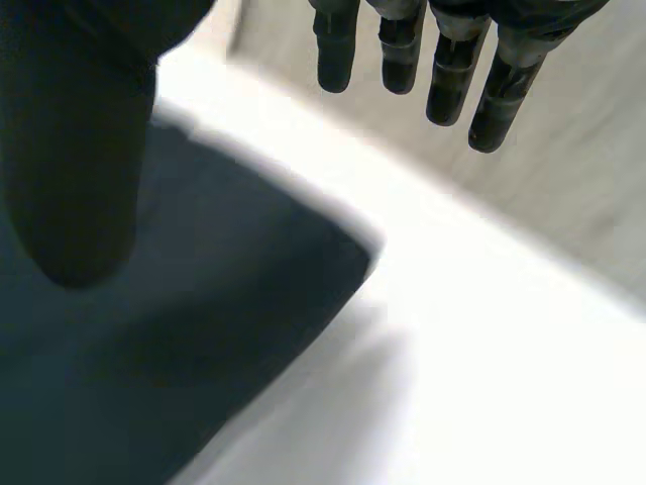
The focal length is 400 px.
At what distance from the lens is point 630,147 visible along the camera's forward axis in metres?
0.490

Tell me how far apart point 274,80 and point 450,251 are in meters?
0.471

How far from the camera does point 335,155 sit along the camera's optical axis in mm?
521

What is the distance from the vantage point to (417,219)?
459 millimetres

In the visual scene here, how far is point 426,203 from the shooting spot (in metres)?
0.522

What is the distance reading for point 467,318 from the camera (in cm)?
32.8

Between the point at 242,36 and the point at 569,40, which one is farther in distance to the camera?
the point at 242,36

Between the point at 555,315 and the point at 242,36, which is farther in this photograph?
the point at 242,36

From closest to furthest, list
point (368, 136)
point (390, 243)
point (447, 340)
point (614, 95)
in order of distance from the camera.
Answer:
1. point (447, 340)
2. point (390, 243)
3. point (614, 95)
4. point (368, 136)

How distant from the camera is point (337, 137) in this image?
1.914 ft

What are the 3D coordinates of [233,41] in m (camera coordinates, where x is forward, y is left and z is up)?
(0.835, 0.181, 0.416)

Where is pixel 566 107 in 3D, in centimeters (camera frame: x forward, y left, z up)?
(52.2, -32.7, 17.4)

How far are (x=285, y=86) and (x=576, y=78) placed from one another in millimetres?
446

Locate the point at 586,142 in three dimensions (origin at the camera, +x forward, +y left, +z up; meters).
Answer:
(0.516, -0.350, 0.126)

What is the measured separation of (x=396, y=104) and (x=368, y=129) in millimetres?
64

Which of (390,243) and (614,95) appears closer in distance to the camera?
(390,243)

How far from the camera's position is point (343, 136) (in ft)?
1.972

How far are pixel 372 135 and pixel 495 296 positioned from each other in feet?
1.299

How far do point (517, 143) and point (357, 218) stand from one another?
12.65 inches

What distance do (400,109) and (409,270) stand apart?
0.400 meters

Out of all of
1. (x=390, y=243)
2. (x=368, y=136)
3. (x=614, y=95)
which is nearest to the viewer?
(x=390, y=243)

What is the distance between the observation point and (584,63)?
0.502m

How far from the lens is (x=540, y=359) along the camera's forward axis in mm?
328
